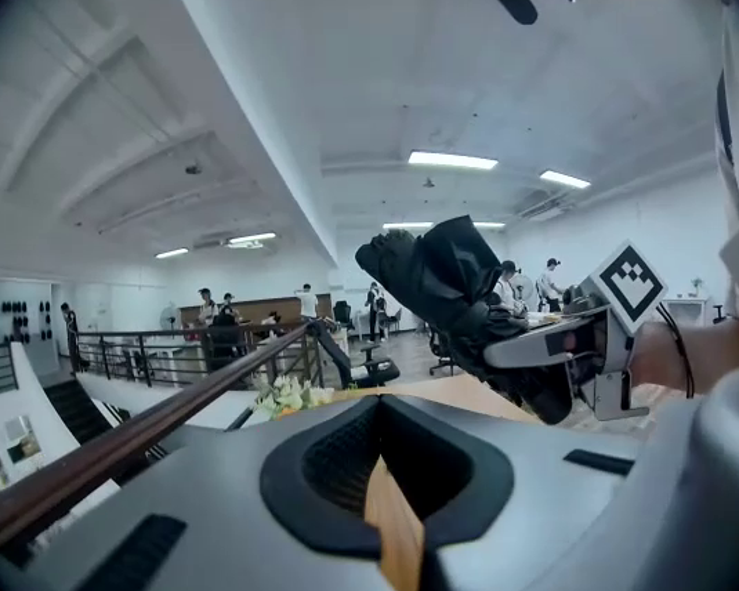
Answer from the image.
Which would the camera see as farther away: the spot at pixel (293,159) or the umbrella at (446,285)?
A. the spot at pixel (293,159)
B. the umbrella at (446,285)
A.
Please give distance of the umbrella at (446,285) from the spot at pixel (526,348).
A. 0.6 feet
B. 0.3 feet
B.
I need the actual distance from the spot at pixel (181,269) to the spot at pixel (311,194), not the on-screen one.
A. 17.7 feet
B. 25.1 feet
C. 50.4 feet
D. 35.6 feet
A.
